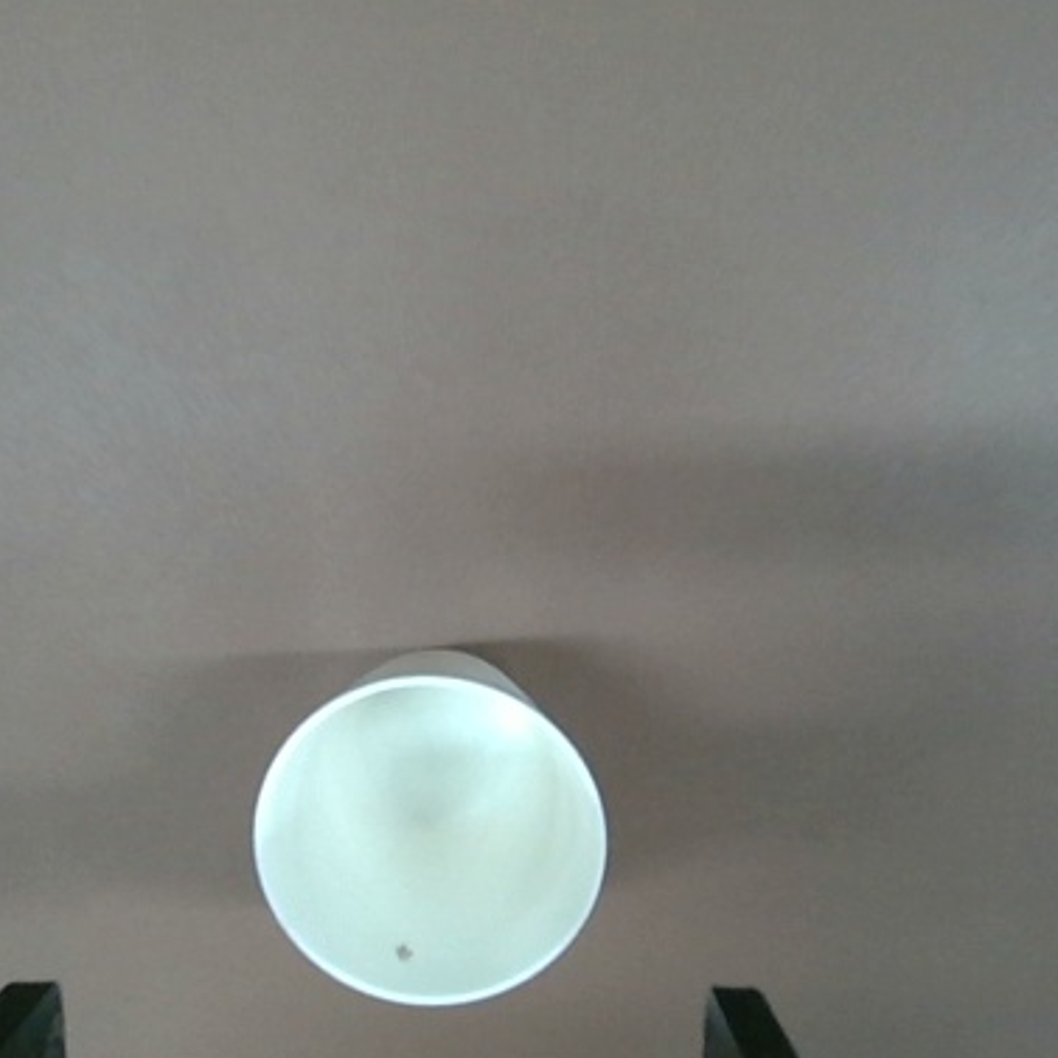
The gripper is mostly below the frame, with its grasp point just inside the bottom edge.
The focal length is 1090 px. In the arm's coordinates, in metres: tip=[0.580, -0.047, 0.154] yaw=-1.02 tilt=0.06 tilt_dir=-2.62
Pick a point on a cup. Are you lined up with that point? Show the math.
Cup: pixel (427, 806)
Going straight down, the gripper lands at: (418, 772)
Offset right in the image ~ 0.002 m
Offset up in the image ~ -0.010 m
Image right, in the arm's axes = (cos(yaw), sin(yaw)) = (cos(-1.02), sin(-1.02)) = (0.523, -0.852)
Image up, in the arm's axes = (-sin(yaw), cos(yaw)) = (0.852, 0.523)
Move = offset right * image right + offset up * image up = 0.002 * (0.523, -0.852) + (-0.010) * (0.852, 0.523) = (-0.007, -0.007) m
Target = tip + move = (0.580, -0.047) + (-0.007, -0.007) = (0.573, -0.054) m
Length of the move = sqrt((-0.007)**2 + (-0.007)**2) = 0.010 m
Lined up (within 0.02 m)? 0.010 < 0.02, so yes
